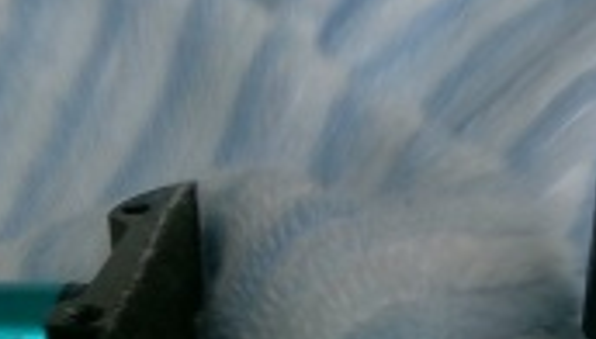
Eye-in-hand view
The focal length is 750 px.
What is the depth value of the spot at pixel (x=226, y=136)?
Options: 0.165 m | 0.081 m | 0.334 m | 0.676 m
0.165 m
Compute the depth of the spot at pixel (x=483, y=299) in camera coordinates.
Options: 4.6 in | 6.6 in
4.6 in
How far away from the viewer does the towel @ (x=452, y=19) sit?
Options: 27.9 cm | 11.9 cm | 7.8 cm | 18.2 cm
18.2 cm
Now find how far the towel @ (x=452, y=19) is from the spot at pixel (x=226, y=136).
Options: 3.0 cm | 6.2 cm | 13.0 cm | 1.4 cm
6.2 cm
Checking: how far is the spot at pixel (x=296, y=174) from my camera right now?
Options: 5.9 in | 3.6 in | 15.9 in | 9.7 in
5.9 in
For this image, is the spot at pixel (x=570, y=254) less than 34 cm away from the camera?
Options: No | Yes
Yes
